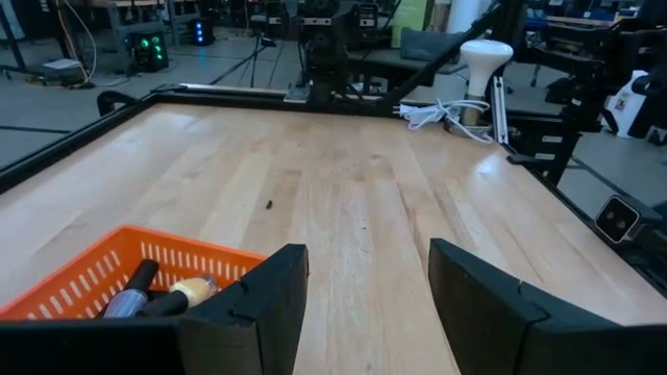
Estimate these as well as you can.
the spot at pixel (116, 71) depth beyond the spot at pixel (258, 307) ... 158.2 inches.
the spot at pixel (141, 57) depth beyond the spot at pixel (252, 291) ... 159.7 inches.
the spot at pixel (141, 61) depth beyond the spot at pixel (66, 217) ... 148.4 inches.
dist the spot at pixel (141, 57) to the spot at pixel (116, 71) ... 13.3 inches.
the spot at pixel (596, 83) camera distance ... 28.2 inches.
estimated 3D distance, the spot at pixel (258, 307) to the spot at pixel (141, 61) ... 196.9 inches.
